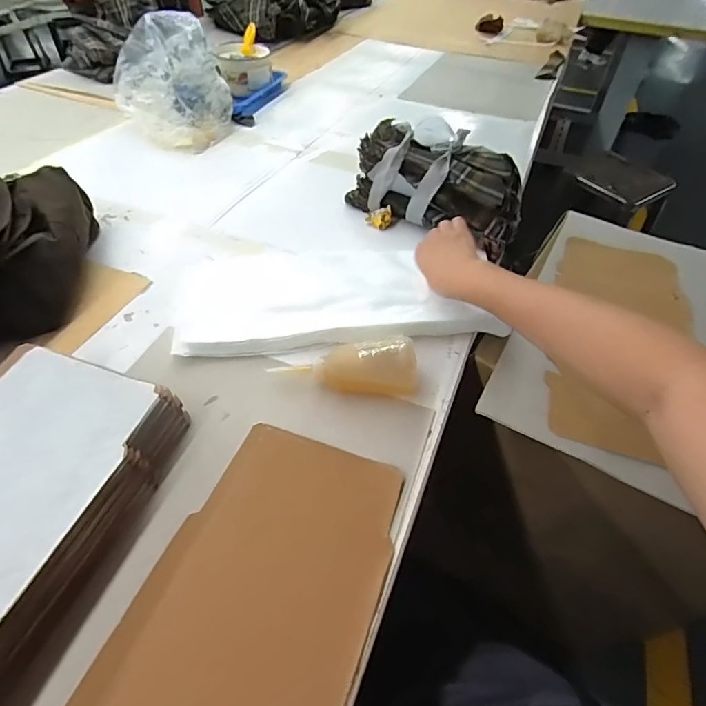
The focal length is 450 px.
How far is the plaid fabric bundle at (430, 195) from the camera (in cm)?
74.0
